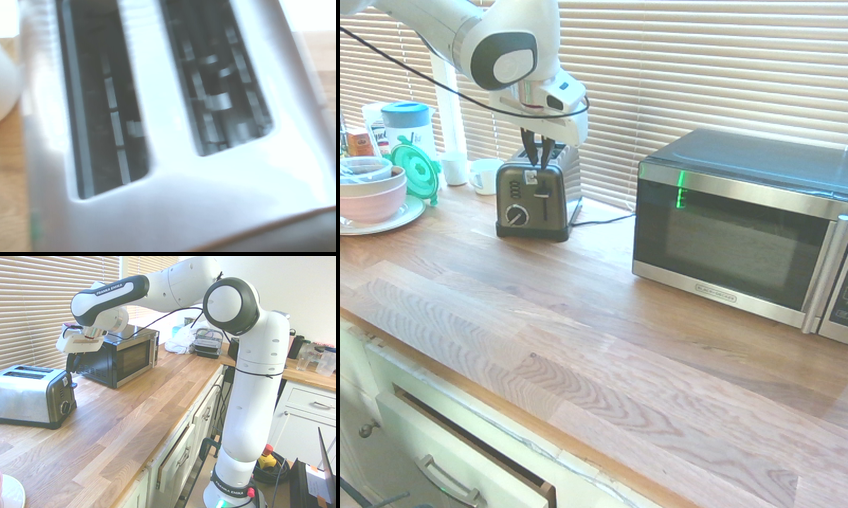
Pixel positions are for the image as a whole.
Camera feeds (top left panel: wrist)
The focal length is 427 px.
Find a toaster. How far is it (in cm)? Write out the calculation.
Pixel: (177, 129)
Opposite edges: (24, 121), (329, 121)
Apparent size = 329 - 24 = 305 px
Physical size ≈ 14.9 cm
Depth = focal length × physical size / apparent size = 427 × 14.9 / 305 = 20.9 cm
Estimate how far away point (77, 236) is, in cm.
18.4
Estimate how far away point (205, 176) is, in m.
0.180
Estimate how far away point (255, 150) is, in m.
0.180
